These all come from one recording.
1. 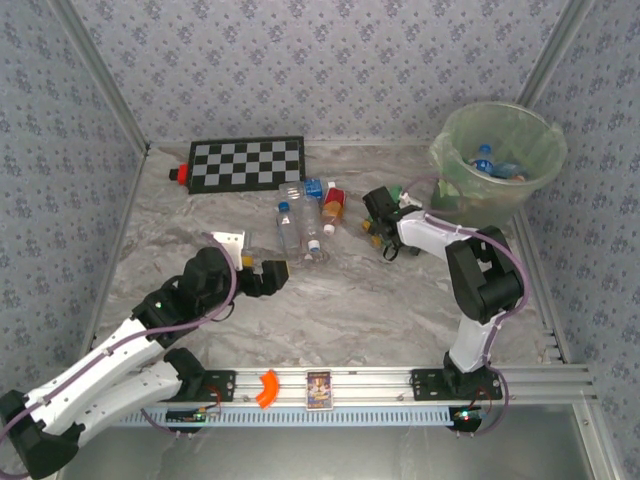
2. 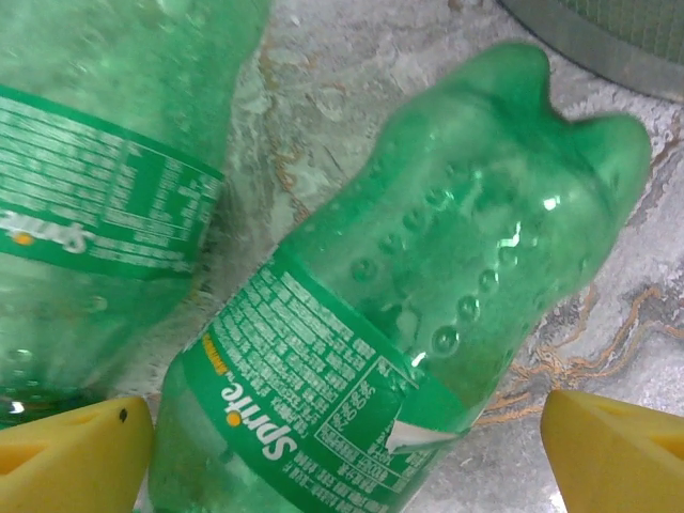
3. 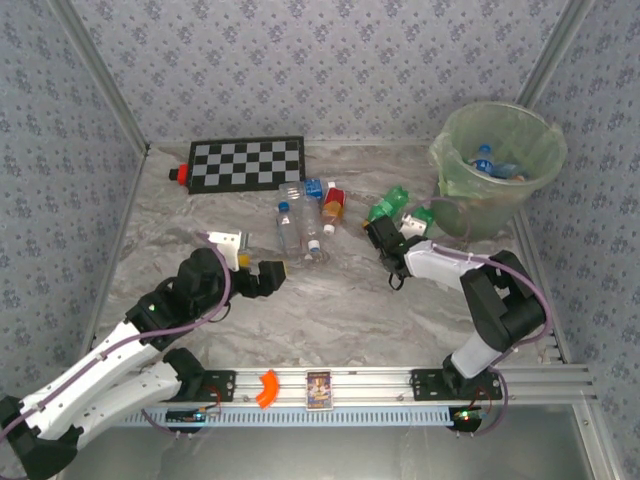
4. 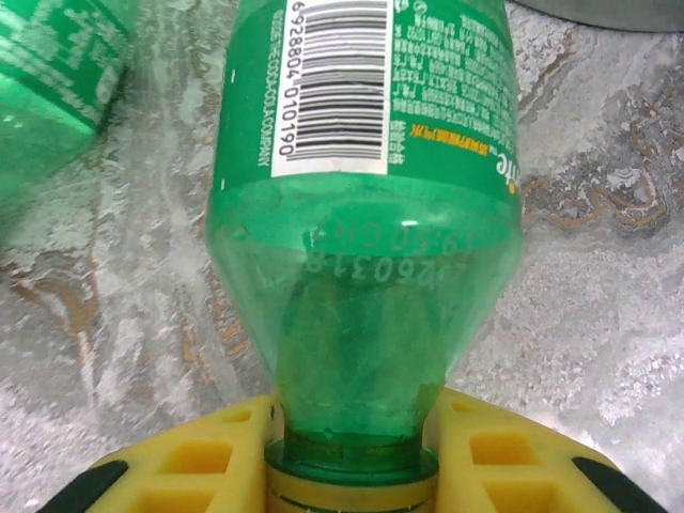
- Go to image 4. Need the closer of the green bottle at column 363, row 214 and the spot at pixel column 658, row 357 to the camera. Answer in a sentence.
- The closer one is the green bottle at column 363, row 214.
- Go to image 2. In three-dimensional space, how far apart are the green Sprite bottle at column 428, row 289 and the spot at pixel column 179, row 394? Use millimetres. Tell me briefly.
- 48mm
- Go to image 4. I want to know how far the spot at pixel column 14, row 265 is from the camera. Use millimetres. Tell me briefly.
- Somewhere near 132mm.
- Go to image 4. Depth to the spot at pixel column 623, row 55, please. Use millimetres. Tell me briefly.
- Maybe 150mm.
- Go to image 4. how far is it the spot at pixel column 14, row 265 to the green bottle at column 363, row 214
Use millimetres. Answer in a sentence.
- They're about 130mm apart.
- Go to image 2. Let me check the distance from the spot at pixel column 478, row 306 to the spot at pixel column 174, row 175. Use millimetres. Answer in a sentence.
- I get 72mm.
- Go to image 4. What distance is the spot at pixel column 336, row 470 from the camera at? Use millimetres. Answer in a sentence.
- It's about 67mm away.
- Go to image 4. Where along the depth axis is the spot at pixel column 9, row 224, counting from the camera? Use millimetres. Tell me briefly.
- About 135mm from the camera.
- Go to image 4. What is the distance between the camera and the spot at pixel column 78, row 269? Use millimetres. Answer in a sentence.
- The spot at pixel column 78, row 269 sits about 132mm away.
